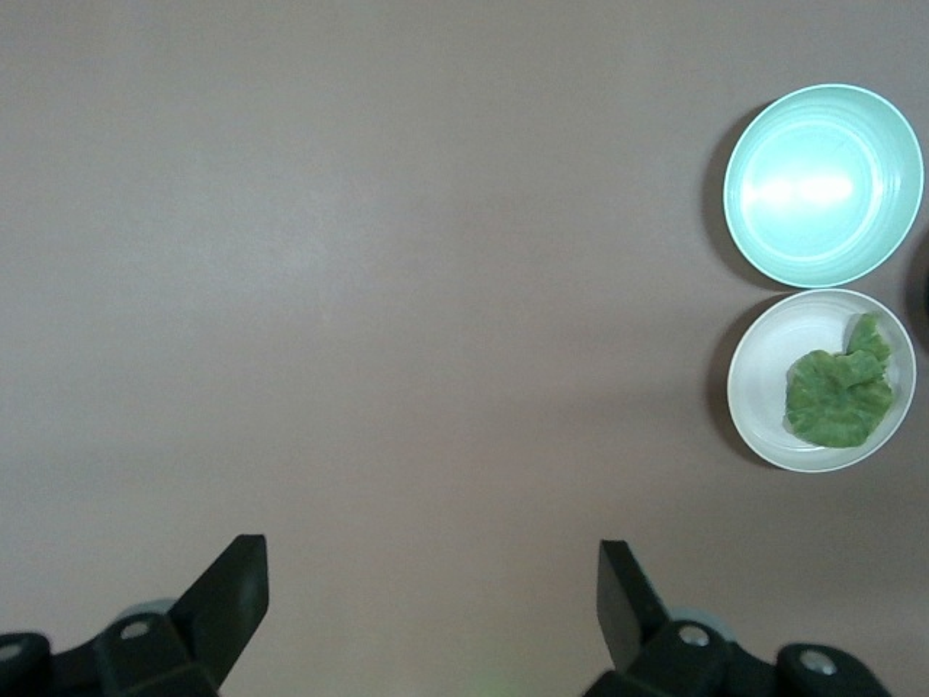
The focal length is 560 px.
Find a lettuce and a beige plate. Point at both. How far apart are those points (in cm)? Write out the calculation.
Lettuce: pixel (836, 397), depth ≈ 60.3 cm
Beige plate: pixel (758, 382), depth ≈ 61.1 cm
Gap across the image ≈ 8.3 cm
Depth gap = 61.1 − 60.3 = 0.8 cm
Total distance = √(gap across the image² + depth gap²) = √(8.3² + 0.8²) = 8.3 cm
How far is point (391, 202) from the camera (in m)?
0.593
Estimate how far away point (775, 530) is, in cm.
64.1
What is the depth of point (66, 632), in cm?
66.9
